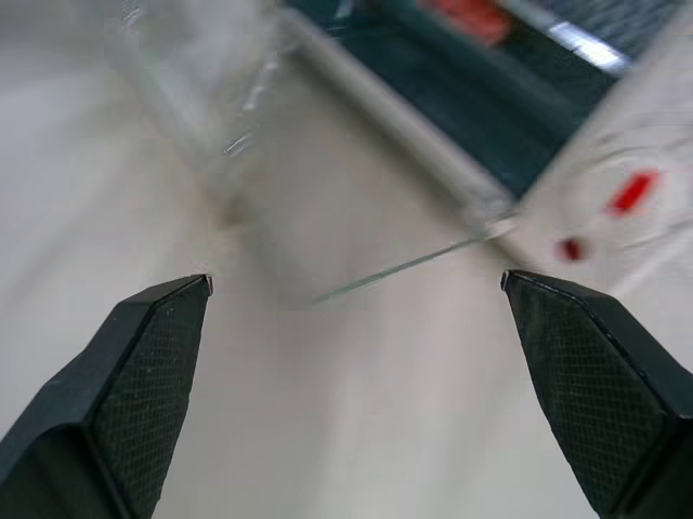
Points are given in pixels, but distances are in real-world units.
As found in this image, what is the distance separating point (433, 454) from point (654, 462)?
4.57 inches

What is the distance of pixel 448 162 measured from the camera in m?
0.229

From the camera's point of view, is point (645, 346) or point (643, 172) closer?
point (645, 346)

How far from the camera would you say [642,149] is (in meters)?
0.178

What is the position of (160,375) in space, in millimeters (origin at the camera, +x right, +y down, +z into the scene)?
(-31, 20, 73)

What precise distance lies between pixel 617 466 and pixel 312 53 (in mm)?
257

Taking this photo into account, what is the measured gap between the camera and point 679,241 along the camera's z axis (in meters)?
0.174

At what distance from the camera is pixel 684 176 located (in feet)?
0.548

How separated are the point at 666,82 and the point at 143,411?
21.0cm

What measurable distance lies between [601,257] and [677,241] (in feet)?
0.095

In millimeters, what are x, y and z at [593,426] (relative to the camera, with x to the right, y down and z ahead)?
(41, 27, 69)

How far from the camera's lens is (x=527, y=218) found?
0.218 m

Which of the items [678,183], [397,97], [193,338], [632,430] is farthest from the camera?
[397,97]

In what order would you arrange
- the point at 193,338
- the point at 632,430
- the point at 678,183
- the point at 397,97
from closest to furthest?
the point at 632,430, the point at 193,338, the point at 678,183, the point at 397,97

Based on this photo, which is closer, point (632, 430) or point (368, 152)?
point (632, 430)

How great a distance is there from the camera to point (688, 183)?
166mm

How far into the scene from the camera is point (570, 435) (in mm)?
75

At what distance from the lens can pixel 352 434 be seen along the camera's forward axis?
0.547 feet

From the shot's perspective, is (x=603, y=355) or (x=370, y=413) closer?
(x=603, y=355)

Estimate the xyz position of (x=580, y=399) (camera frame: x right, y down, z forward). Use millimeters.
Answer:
(41, 24, 72)

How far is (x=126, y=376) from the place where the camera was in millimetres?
62

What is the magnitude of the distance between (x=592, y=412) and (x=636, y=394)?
0.034 feet
